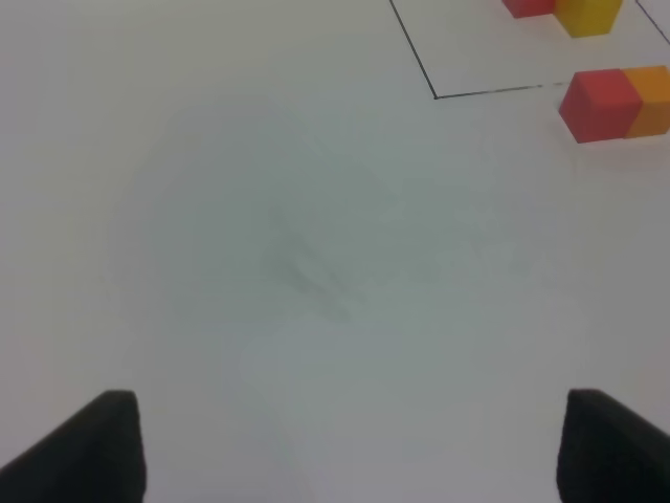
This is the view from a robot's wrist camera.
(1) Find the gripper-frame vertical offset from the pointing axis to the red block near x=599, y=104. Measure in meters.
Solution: Jog 0.001 metres up.
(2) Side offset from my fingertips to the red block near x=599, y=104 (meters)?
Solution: It's 0.170 metres to the right.
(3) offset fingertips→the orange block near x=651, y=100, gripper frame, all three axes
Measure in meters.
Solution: 0.203 metres to the right, 0.005 metres up and 0.324 metres forward from the fingertips.
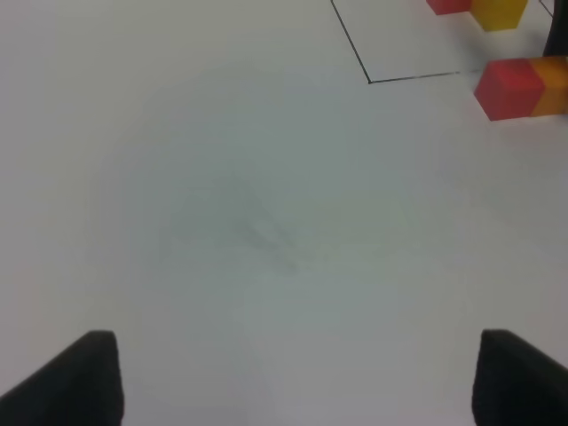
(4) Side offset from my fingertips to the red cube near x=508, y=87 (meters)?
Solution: It's 0.174 metres to the right.
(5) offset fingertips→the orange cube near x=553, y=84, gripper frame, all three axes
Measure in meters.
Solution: 0.213 metres to the right, 0.001 metres up and 0.344 metres forward from the fingertips.
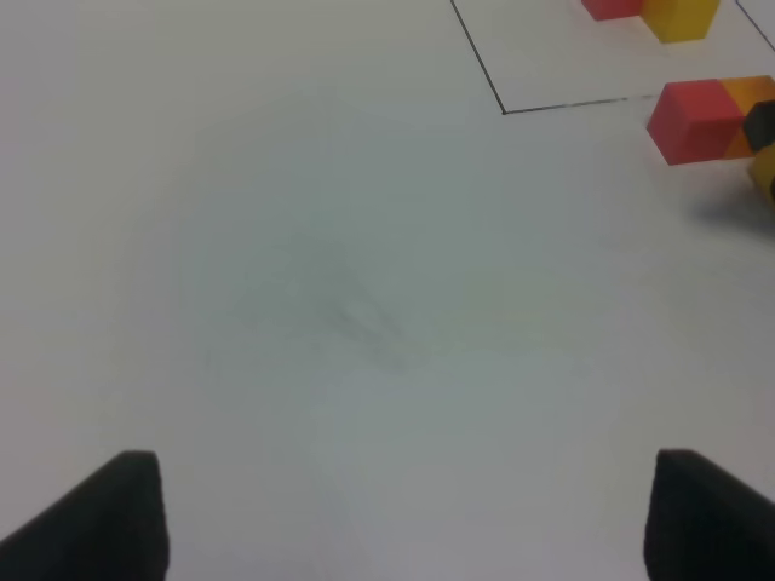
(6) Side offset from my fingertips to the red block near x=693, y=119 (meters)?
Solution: It's 0.154 metres to the right.
